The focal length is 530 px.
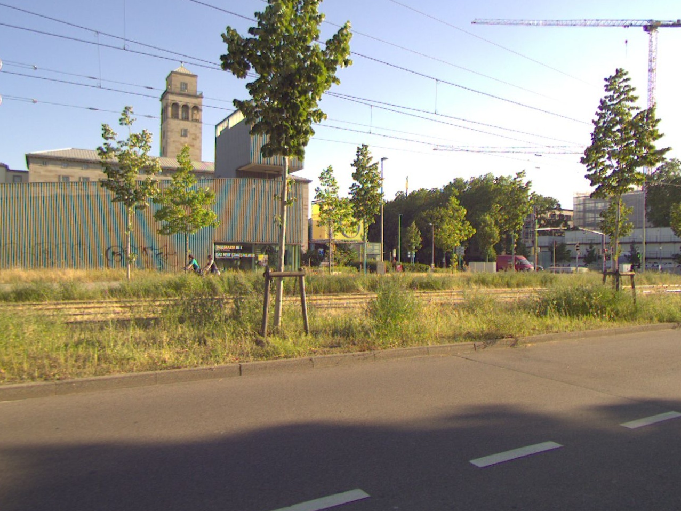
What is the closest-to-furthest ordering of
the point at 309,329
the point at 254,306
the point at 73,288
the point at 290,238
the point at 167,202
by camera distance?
the point at 309,329 → the point at 254,306 → the point at 73,288 → the point at 167,202 → the point at 290,238

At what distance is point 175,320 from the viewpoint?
930 centimetres

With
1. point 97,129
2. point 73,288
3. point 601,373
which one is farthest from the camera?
point 97,129

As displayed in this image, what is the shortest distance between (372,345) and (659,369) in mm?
3840

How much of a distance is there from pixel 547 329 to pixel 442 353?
2.88m

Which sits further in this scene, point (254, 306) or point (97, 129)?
point (97, 129)

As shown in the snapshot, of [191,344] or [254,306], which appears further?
[254,306]

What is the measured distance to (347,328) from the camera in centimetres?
874

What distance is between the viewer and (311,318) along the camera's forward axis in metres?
9.37

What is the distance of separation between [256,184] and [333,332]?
3400 centimetres

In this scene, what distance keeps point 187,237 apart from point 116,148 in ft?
69.8

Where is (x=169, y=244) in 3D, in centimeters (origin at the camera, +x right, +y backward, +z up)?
(-1249, -3758, 79)

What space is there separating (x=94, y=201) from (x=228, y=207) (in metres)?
9.59

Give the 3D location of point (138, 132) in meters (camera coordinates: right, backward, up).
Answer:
(-6.63, -16.79, 3.89)

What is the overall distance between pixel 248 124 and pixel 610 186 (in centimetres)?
994

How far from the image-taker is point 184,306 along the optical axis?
951cm

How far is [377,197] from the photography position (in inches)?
887

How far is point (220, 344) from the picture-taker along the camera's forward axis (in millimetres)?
7068

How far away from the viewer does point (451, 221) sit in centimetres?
4760

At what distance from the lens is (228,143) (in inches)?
1762

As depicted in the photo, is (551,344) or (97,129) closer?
(551,344)

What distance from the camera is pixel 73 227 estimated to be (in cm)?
3429

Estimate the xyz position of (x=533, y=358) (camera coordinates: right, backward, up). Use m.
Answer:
(2.73, -7.70, -1.41)
